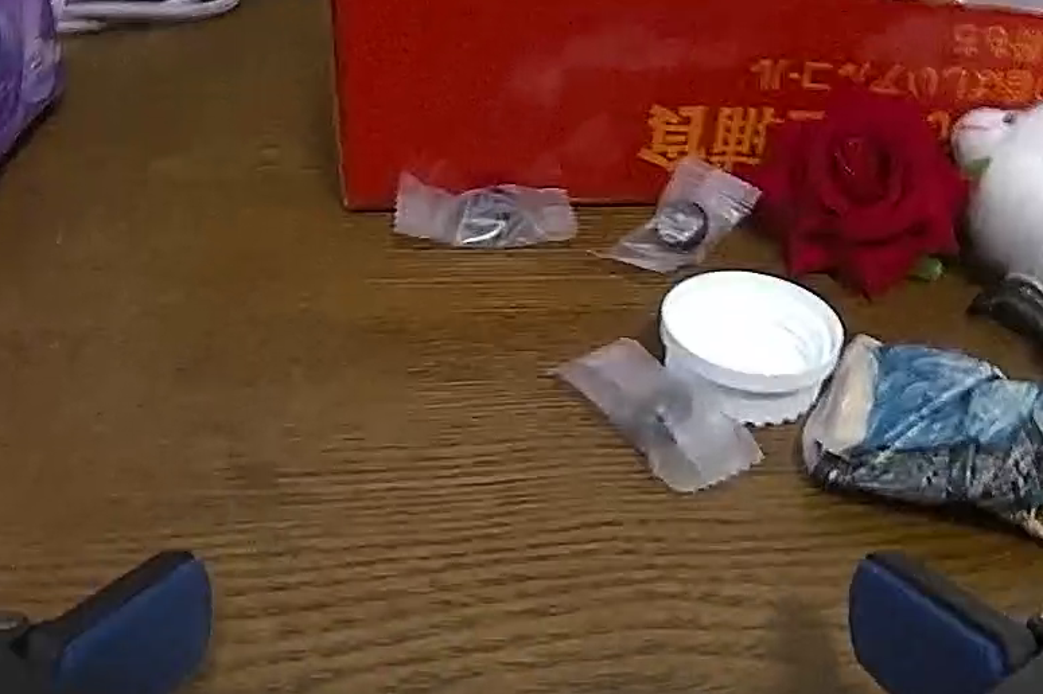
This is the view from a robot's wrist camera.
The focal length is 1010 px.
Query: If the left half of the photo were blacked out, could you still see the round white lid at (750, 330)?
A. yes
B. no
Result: A.
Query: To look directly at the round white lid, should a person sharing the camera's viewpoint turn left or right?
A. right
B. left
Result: A.
